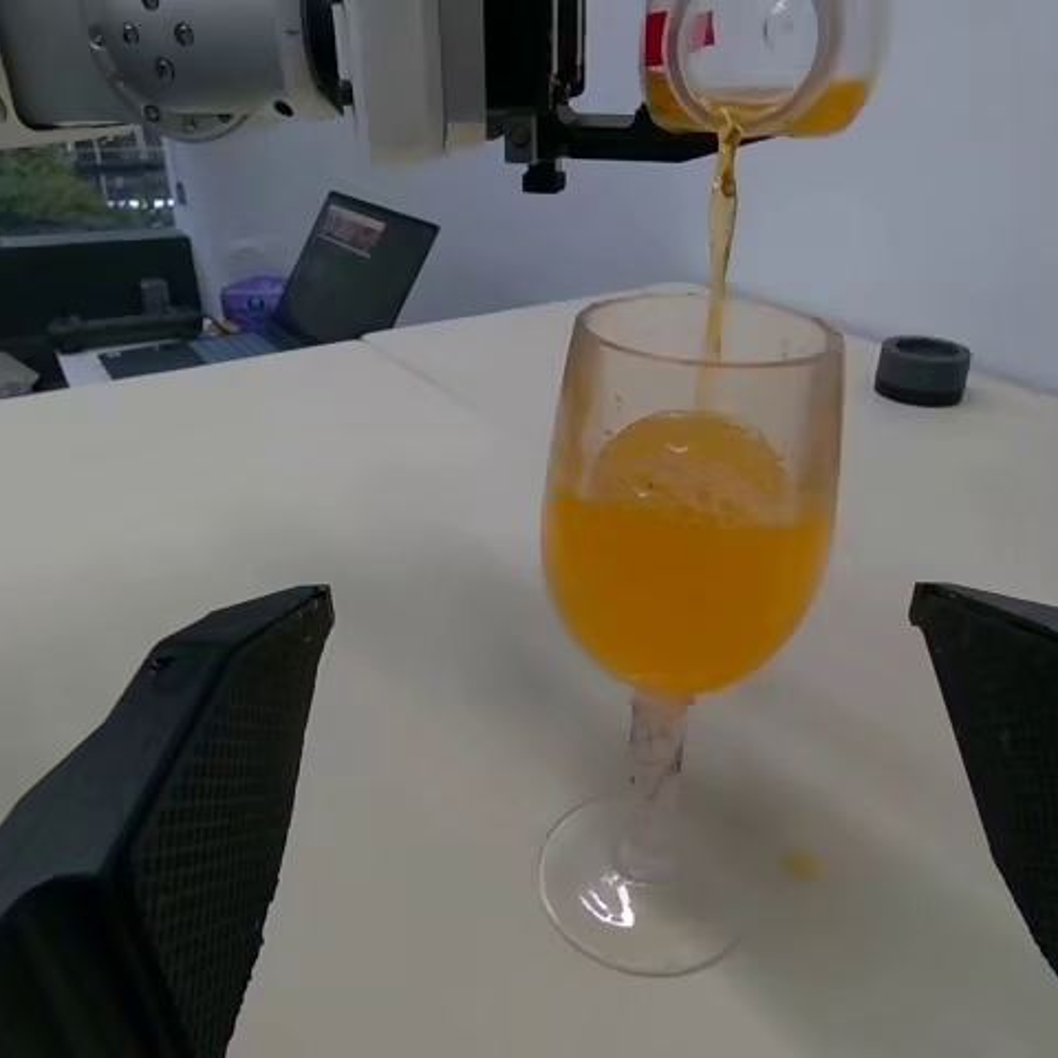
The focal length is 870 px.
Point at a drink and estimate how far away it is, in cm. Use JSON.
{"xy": [686, 552], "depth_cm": 18.2}
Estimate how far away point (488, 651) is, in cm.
35.9
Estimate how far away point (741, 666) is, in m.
0.199
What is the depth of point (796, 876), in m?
0.264
